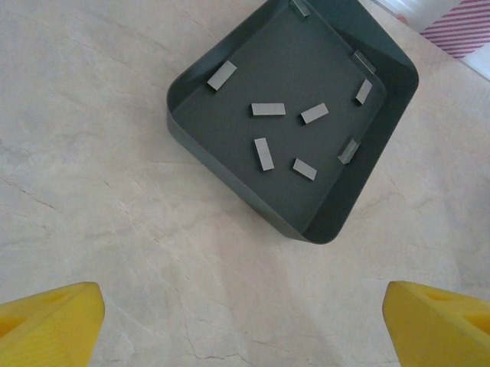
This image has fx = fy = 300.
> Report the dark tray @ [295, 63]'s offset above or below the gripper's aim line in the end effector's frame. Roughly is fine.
up by 5 centimetres
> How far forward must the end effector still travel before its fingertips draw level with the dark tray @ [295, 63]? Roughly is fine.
29 centimetres
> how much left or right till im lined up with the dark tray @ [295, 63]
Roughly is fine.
right by 6 centimetres
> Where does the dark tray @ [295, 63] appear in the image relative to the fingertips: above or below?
above
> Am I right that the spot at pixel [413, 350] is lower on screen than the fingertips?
yes
